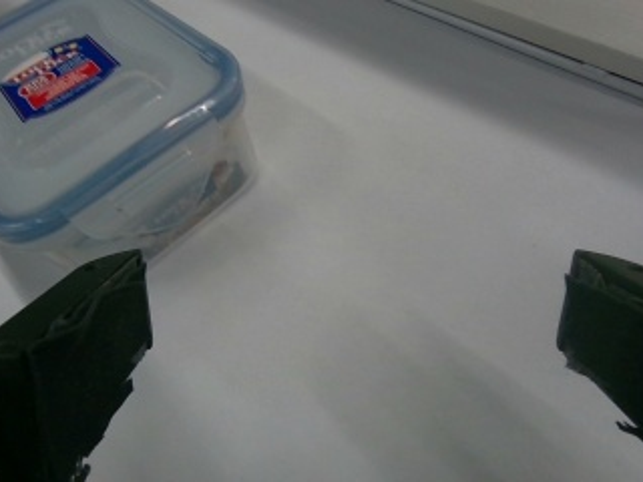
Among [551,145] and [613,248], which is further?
[551,145]

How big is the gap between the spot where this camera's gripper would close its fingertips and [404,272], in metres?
0.046

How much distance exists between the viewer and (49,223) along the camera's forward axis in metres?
0.119

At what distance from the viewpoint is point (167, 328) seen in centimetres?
15.2

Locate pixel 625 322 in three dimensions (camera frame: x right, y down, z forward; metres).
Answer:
(0.051, 0.014, 0.073)

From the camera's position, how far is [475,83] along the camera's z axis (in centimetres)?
19.5

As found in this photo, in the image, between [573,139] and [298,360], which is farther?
[573,139]

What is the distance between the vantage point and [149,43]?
0.153 metres

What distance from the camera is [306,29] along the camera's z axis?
0.234m

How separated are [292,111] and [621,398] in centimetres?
16.7

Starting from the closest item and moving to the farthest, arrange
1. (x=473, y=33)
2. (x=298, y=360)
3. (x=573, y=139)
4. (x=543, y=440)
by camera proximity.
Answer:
(x=543, y=440)
(x=298, y=360)
(x=573, y=139)
(x=473, y=33)

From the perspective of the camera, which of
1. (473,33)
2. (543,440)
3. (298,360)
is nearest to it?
(543,440)

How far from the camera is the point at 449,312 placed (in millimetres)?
143

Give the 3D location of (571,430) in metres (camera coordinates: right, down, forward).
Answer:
(0.069, 0.052, 0.120)

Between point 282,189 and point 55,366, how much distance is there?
0.413ft

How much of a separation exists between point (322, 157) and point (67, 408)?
0.462 ft

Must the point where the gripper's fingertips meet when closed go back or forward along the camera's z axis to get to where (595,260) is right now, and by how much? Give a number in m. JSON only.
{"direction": "back", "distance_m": 0.030}

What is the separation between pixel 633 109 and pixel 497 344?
0.383 feet

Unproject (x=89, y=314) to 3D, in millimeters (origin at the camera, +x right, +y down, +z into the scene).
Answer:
(-37, 12, 68)

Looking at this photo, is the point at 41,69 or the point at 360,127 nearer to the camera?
the point at 41,69

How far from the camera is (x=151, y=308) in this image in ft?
0.516

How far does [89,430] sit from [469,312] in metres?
0.112

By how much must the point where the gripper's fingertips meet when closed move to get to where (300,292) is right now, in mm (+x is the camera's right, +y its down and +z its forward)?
(-15, 12, 41)

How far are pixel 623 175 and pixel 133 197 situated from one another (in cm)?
17.0

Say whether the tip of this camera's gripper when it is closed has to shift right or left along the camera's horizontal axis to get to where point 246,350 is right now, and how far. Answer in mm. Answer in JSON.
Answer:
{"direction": "left", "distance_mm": 32}

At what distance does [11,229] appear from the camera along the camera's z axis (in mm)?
118

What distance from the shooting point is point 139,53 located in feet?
0.495
